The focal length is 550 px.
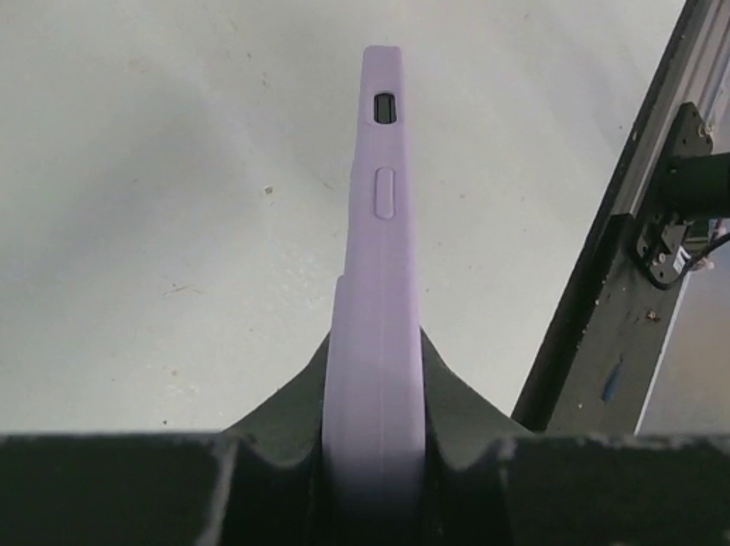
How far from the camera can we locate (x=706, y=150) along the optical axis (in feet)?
1.91

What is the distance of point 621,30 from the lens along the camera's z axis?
1.647 feet

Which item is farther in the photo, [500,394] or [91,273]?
[500,394]

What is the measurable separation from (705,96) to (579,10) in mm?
238

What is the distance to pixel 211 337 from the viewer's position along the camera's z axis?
10.79 inches

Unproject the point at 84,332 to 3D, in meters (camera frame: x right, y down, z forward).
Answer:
(-0.121, 0.026, 0.242)

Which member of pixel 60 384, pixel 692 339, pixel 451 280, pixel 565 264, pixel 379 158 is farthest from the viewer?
pixel 692 339

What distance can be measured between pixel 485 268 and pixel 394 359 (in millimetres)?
320

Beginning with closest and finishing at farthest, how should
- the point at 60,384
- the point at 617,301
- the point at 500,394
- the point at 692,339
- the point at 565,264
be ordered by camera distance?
1. the point at 60,384
2. the point at 500,394
3. the point at 565,264
4. the point at 617,301
5. the point at 692,339

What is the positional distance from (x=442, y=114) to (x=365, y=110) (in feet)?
0.84

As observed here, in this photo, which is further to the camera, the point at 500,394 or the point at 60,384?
the point at 500,394

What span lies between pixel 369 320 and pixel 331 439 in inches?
0.69

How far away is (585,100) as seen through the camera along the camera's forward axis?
0.47 meters

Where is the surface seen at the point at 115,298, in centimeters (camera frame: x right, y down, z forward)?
(-11.1, 1.1, 24.9)

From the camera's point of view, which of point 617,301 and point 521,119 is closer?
point 521,119

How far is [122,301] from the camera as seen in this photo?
0.25 m

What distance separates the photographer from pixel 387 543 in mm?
74

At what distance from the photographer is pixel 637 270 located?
50.3 centimetres

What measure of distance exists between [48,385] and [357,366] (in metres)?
0.20

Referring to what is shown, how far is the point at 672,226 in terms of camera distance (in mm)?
524

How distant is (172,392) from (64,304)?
6.3 centimetres

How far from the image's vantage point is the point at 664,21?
21.69 inches

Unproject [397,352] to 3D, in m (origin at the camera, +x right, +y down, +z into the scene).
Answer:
(0.005, 0.012, 0.081)
